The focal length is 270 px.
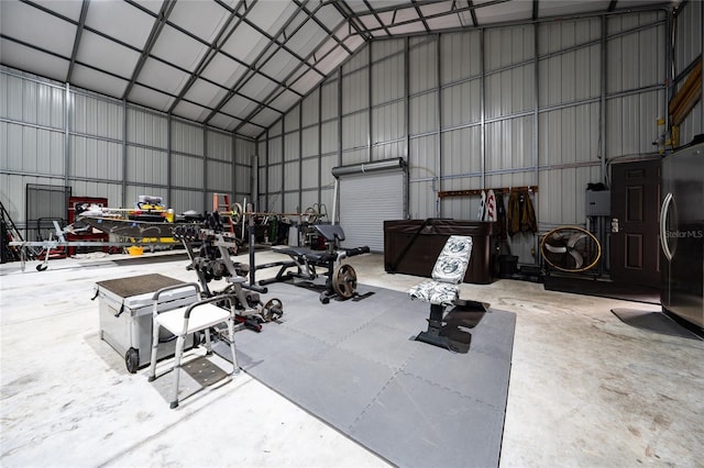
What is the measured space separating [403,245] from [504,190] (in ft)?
10.8

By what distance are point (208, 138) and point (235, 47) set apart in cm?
492

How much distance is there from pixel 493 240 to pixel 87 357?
21.1 ft

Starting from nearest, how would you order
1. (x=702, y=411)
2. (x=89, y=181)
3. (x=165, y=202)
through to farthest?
(x=702, y=411) → (x=89, y=181) → (x=165, y=202)

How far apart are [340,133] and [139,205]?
7.32m

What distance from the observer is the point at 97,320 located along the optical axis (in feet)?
10.6

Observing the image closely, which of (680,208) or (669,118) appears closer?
(680,208)

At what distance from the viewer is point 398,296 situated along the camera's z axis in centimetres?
443

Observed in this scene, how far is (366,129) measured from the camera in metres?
10.0

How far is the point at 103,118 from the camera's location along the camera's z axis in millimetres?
9555

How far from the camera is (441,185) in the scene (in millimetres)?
8266

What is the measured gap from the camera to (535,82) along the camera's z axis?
681cm

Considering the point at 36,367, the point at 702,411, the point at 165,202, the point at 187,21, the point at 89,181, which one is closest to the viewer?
the point at 702,411

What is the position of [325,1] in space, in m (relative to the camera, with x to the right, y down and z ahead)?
(-0.80, -6.95, 7.93)

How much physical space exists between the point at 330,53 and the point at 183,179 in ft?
26.7

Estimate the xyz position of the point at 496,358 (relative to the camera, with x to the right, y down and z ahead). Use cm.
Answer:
(131, 113, 241)

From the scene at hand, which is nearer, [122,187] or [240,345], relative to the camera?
[240,345]

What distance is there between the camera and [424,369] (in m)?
2.22

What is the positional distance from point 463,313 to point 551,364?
4.34ft

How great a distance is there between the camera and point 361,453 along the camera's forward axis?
1415 mm

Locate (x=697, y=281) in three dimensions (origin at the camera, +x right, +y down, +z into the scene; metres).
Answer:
(3.66, 0.51, 2.81)

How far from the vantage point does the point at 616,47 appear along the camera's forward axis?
594cm
